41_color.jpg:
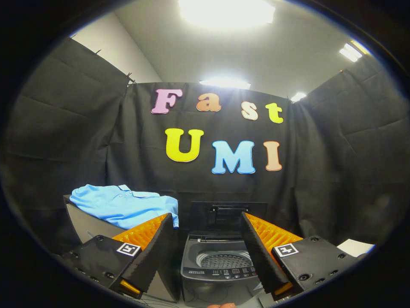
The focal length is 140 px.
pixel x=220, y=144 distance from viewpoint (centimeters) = 115.2
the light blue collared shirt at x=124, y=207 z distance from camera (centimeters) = 34.1
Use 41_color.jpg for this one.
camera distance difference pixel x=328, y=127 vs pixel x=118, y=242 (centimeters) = 74.4
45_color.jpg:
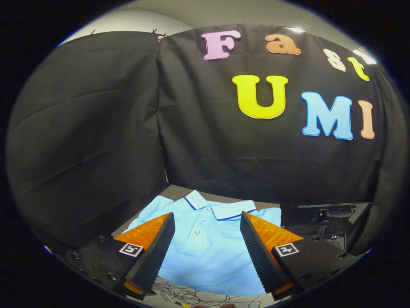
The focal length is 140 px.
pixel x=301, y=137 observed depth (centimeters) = 66.7
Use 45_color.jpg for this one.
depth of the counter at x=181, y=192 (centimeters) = 44.3
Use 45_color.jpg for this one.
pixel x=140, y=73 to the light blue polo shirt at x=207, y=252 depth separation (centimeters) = 48.9
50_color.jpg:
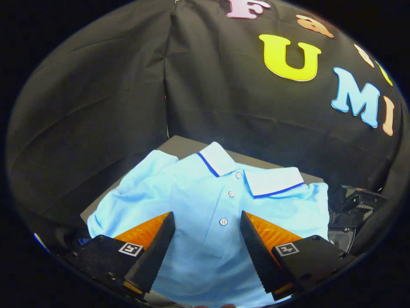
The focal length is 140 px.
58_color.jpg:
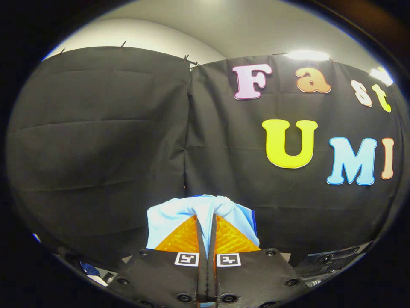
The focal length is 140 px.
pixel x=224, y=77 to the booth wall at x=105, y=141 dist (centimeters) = 90.7
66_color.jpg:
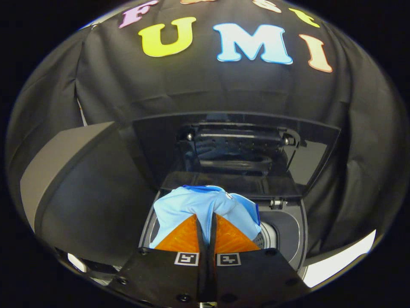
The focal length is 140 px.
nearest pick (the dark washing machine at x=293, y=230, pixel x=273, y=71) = dark washing machine at x=293, y=230
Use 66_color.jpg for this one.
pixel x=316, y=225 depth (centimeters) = 62.5
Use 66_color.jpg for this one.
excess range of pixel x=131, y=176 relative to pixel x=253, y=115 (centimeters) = 11.4
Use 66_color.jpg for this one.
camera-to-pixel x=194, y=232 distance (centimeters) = 9.7
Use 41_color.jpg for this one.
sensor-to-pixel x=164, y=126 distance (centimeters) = 117.0
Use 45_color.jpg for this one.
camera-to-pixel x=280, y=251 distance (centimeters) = 5.6
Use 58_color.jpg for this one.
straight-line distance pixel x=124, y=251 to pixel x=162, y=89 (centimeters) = 126.5
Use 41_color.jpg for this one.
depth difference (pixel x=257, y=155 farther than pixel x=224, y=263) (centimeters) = 76.1
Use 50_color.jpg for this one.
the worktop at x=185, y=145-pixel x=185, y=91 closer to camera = worktop at x=185, y=145
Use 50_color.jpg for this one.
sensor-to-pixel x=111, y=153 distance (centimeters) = 59.1
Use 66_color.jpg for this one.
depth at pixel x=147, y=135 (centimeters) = 25.1
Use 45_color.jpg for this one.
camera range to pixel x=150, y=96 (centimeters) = 78.4
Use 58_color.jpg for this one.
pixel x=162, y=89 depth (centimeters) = 82.8
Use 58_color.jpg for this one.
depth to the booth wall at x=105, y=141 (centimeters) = 58.4
